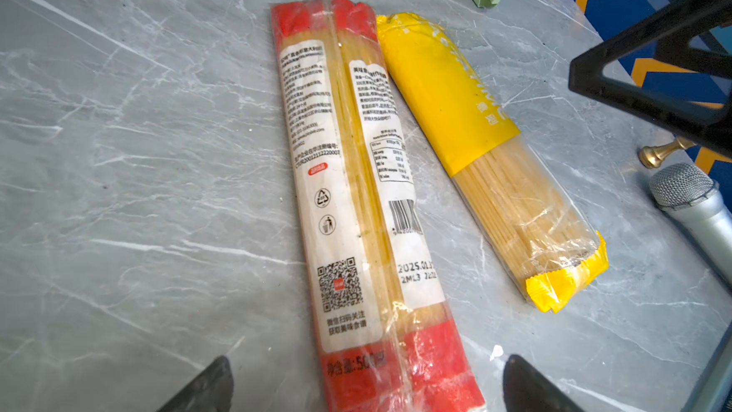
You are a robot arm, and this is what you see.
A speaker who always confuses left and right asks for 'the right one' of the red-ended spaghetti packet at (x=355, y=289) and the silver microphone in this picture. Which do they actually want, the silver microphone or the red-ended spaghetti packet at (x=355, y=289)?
the red-ended spaghetti packet
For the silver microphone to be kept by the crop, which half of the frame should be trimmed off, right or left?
left
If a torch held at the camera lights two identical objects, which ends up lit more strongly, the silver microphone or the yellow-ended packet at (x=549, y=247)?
the yellow-ended packet
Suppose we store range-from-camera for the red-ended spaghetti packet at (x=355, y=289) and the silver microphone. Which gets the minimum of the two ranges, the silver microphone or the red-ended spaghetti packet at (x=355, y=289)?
the red-ended spaghetti packet
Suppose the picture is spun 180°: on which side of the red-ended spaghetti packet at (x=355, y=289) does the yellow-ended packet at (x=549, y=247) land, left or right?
left
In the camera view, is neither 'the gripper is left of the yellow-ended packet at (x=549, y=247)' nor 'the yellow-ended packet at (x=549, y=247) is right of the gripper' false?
yes
